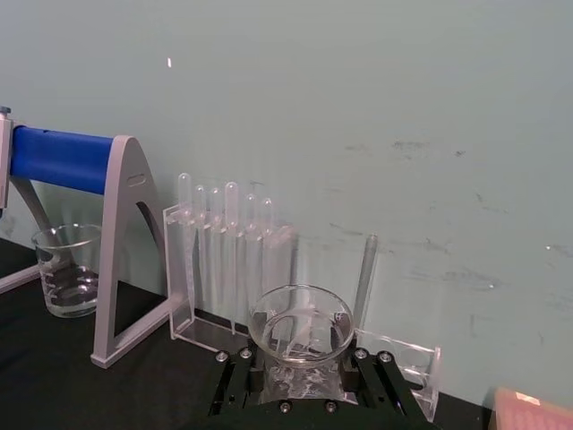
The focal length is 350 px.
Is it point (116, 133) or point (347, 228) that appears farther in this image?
point (116, 133)

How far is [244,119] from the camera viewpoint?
1.379 feet

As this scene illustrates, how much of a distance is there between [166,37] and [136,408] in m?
0.432

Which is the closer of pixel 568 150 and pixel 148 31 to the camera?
pixel 568 150

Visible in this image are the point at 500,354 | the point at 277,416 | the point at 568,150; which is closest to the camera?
the point at 277,416

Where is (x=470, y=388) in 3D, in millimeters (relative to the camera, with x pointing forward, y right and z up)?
(397, 212, -197)

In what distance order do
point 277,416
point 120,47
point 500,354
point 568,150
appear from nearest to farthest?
point 277,416 → point 568,150 → point 500,354 → point 120,47

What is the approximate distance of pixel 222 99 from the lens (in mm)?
426

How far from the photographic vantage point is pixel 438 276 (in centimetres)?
37.6

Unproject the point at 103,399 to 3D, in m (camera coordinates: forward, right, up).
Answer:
(0.379, -0.197, -0.201)

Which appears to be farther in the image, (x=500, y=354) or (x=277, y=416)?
(x=500, y=354)

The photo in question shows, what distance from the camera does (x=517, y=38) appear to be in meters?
0.288

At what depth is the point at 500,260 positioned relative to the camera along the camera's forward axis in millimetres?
344

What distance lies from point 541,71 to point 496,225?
0.138 meters

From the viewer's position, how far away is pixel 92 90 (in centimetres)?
51.6

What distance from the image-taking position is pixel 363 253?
405mm

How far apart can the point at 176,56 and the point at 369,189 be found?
28.8 cm

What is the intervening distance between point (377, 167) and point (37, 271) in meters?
0.596

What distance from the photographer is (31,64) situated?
55.6 centimetres

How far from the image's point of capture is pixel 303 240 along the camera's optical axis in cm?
43.4

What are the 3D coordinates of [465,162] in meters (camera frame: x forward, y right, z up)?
(0.332, 0.171, 0.050)

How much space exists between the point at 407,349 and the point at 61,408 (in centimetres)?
38.3

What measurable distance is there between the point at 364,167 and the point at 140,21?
340 mm
